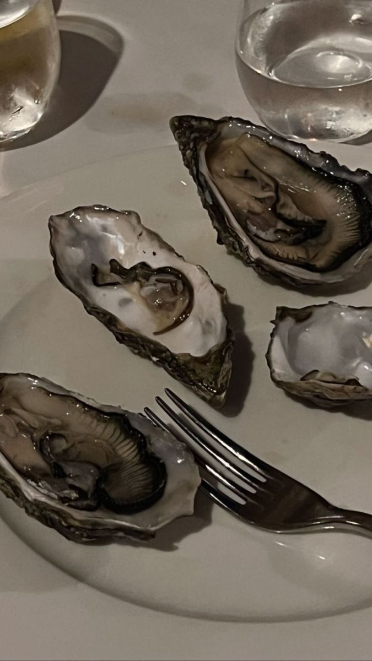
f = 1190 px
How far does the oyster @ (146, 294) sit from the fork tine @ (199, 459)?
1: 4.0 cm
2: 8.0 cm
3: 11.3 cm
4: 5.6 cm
2
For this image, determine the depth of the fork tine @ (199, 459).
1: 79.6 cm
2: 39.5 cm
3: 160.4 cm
2
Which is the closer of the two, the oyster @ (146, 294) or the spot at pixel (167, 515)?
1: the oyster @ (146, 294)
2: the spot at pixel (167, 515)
2
